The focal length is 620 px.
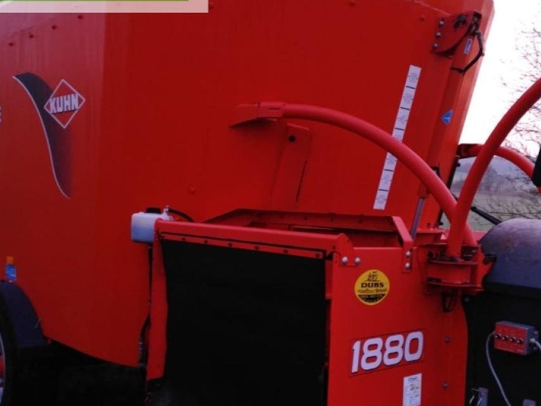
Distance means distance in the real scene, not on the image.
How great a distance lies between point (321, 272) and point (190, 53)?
1.42 metres

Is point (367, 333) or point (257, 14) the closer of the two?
point (367, 333)

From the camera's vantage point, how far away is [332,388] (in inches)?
83.8

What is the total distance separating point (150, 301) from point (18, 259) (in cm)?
149

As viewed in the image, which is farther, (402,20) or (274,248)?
(402,20)

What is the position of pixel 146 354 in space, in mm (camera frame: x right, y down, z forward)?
(-624, 768, 3169)

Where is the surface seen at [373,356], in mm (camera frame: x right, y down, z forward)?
(377, 560, 2250)

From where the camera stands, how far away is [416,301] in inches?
94.0

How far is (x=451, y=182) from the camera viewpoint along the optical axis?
4052mm

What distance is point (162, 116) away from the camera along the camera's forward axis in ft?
10.2

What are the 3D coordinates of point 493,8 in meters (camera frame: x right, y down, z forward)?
(1.32, -1.15, 3.63)

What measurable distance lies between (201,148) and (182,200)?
11.1 inches

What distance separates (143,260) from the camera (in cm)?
322

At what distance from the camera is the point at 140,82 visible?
312 cm

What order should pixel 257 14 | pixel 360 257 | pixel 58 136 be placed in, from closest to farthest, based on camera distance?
1. pixel 360 257
2. pixel 257 14
3. pixel 58 136

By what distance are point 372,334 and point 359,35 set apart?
1.54m

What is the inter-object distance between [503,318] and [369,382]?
576 millimetres

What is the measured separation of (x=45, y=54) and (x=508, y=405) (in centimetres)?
312

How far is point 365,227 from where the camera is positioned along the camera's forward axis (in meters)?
3.09

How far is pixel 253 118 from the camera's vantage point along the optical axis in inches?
117

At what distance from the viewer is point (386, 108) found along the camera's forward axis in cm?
318

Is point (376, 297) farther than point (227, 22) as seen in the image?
No

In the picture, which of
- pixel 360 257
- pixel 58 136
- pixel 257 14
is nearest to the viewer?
pixel 360 257
